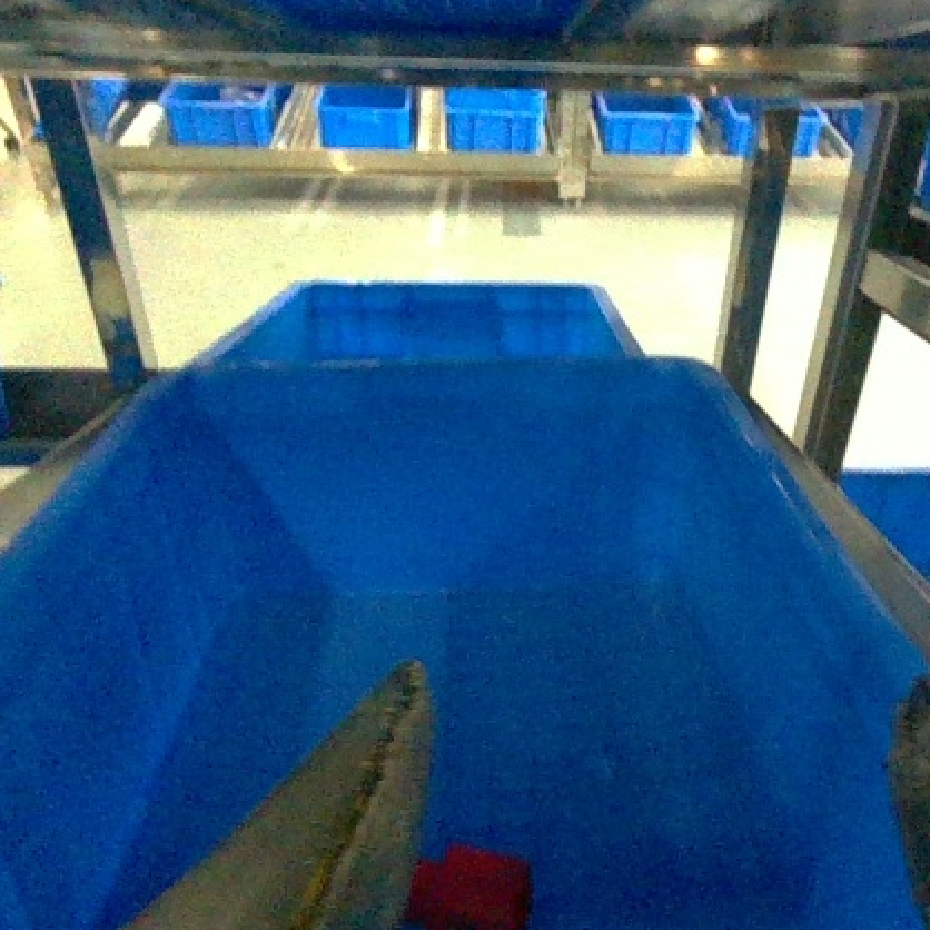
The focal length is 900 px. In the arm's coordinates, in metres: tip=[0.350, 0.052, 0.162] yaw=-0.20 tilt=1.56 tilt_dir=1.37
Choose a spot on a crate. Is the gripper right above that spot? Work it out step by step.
Crate: pixel (1, 799)
Spot straight below the gripper: below the image
Gap right in the image ≈ -0.201 m
Gap up in the image ≈ 0.133 m
Image right, in the arm's axes = (cos(yaw), sin(yaw)) = (cos(-0.20), sin(-0.20)) = (0.980, -0.199)
Image up, in the arm's axes = (-sin(yaw), cos(yaw)) = (0.199, 0.980)
Move = gap right × image right + gap up × image up = -0.201 × (0.980, -0.199) + 0.133 × (0.199, 0.980) = (-0.171, 0.170) m
Goal = tip + move = (0.350, 0.052) + (-0.171, 0.170) = (0.179, 0.222) m
Distance to move = √((-0.171)² + 0.170²) = 0.241 m
Lined up (within 0.02 m)? 0.241 ≥ 0.02, so no
